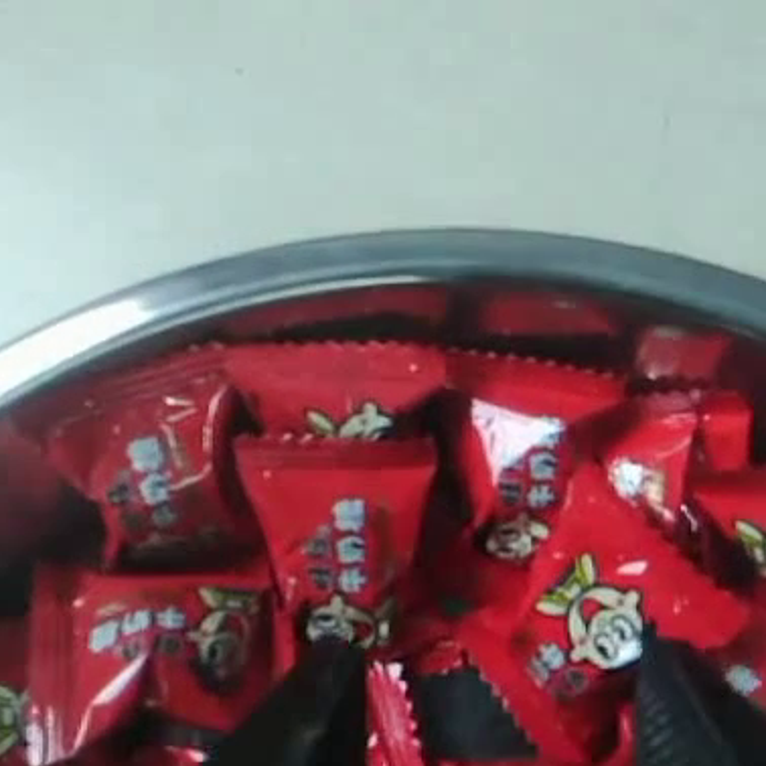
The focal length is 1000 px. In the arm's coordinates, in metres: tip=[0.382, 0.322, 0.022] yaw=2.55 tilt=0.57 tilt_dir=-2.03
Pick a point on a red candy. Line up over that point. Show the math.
Red candy: at (323, 390)
Where the gripper would land: (510, 702)
Offset right in the picture ≈ -0.026 m
Offset up in the picture ≈ 0.042 m
Picture right, in the arm's axes = (cos(yaw), sin(yaw)) = (cos(2.55), sin(2.55)) = (-0.830, 0.558)
Picture up, in the arm's axes = (-sin(yaw), cos(yaw)) = (-0.558, -0.830)
Move = offset right × picture right + offset up × picture up = -0.026 × (-0.830, 0.558) + 0.042 × (-0.558, -0.830) = (-0.002, -0.049) m
Goal = tip + move = (0.382, 0.322) + (-0.002, -0.049) = (0.380, 0.273) m
Distance to move = √((-0.002)² + (-0.049)²) = 0.049 m
Already lined up (within 0.02 m)? 0.049 ≥ 0.02, so no
